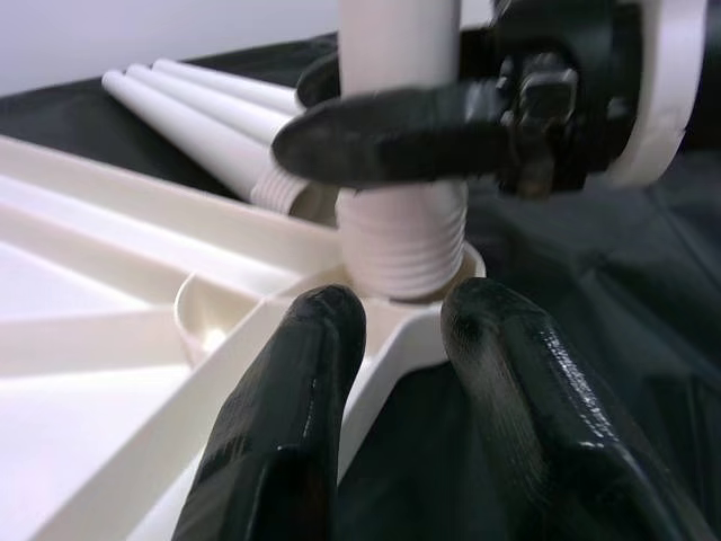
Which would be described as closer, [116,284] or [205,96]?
[116,284]

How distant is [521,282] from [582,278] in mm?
29

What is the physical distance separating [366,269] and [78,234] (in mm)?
169

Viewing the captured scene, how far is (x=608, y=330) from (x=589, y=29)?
124 millimetres

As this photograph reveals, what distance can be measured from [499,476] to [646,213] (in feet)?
0.794

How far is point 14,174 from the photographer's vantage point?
0.986 ft

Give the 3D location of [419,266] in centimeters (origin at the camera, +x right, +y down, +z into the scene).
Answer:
(2.0, 0.0, 17.5)

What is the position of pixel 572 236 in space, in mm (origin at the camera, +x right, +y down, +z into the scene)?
(109, -16, 243)

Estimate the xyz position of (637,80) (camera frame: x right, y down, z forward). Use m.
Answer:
(0.067, -0.046, 0.113)

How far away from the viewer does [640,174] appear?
130mm

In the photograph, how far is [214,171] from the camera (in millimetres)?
308

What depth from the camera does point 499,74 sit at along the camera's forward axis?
12.1 centimetres

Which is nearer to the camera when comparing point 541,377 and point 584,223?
point 541,377

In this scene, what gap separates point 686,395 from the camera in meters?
0.172

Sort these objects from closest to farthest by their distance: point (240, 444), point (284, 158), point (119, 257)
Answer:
1. point (240, 444)
2. point (284, 158)
3. point (119, 257)

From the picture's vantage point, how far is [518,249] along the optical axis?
0.235 m

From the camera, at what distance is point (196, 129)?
328 millimetres

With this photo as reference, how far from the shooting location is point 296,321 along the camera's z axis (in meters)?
0.078

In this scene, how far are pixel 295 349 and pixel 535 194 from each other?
0.321 ft

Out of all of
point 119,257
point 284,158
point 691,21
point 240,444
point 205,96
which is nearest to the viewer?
point 240,444

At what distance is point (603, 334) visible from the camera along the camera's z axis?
0.187 m

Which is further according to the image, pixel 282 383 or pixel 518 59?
pixel 518 59

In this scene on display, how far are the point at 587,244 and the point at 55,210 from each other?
0.299 meters
